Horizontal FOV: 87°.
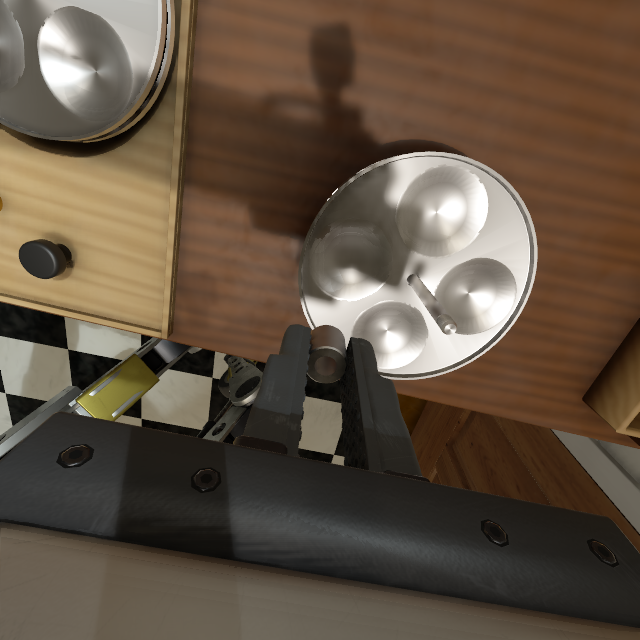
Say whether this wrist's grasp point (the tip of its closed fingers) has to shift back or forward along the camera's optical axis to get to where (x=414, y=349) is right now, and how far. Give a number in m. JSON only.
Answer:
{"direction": "forward", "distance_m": 0.122}

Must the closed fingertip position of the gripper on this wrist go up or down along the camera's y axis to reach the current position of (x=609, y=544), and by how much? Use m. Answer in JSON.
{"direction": "down", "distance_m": 0.028}

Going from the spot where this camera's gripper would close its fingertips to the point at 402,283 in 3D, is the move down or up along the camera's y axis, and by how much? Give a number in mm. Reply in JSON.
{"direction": "up", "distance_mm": 41}

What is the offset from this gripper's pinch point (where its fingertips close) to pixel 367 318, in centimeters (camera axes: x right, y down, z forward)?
(3.5, -1.5, 11.6)

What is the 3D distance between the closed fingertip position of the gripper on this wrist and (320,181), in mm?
178

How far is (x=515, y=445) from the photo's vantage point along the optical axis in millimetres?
804

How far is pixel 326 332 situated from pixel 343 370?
1.9 cm

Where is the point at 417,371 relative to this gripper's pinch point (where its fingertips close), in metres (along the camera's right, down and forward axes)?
(0.079, 0.029, 0.128)

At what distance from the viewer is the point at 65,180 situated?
0.274m

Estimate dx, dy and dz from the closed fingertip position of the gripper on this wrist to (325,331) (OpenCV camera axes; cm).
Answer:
(0.0, -0.9, -0.4)

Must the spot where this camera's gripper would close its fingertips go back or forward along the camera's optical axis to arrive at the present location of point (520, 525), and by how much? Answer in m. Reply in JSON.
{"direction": "back", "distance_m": 0.091}

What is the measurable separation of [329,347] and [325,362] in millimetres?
17

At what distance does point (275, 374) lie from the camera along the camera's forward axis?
108mm

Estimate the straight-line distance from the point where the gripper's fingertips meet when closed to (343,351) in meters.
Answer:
0.014

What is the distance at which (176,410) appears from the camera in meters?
1.396

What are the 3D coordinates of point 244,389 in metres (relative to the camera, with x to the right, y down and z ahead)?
(-0.178, 0.164, 0.789)

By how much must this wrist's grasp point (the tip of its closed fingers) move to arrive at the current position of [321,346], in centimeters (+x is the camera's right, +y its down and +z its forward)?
(-0.2, -0.3, -1.6)

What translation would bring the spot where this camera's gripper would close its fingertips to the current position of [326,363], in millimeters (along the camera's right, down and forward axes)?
(0, 6, -2)

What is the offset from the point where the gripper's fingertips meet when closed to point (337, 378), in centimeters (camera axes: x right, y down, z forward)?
(0.5, 1.1, -1.1)

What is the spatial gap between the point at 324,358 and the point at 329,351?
0.018 metres
